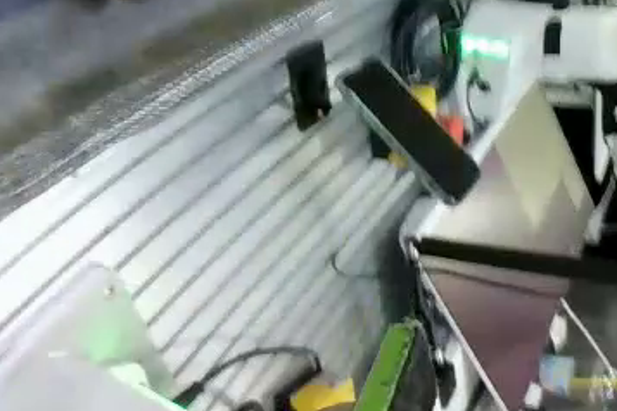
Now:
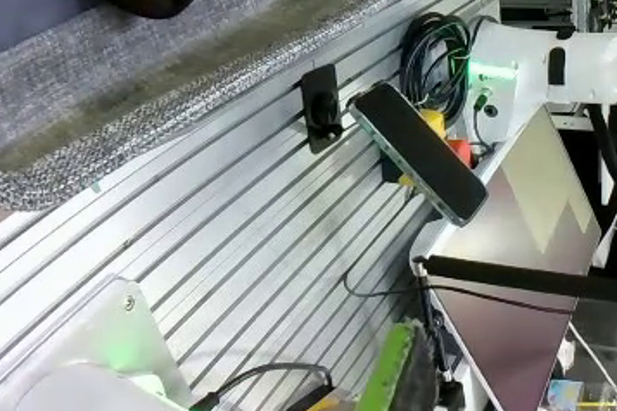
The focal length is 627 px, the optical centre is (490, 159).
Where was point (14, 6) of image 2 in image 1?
out of view
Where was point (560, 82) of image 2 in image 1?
[556, 53]
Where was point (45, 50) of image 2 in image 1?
[10, 35]
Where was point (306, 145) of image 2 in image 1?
[293, 124]
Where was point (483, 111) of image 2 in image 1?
[476, 87]
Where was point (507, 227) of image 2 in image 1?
[499, 204]
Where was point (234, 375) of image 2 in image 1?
[219, 362]
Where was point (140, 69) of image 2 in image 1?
[113, 52]
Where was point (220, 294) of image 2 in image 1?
[205, 279]
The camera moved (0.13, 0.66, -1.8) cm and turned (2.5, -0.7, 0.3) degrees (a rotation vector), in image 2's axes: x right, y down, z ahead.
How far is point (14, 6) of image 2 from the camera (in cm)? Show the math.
In image 1: out of view, so can't triangulate
Estimated depth ~ 18.6 cm
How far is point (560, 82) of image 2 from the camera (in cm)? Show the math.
In image 1: (556, 53)
Lens distortion: small
Without the rotation = (556, 53) rotated by (-2.5, 0.7, -0.3) degrees = (563, 80)
Shift in x = 563 - 560 = 3 px, too small to triangulate
Estimated depth ~ 93.1 cm
